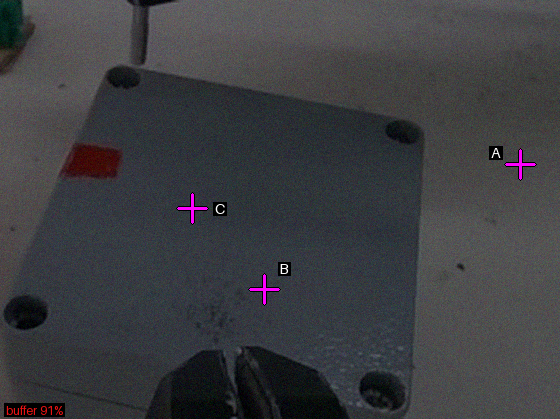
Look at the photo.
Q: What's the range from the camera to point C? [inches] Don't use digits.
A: Six inches.
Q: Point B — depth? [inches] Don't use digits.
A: Six inches.
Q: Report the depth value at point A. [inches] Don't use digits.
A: Eleven inches.
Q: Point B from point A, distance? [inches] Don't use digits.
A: Six inches.
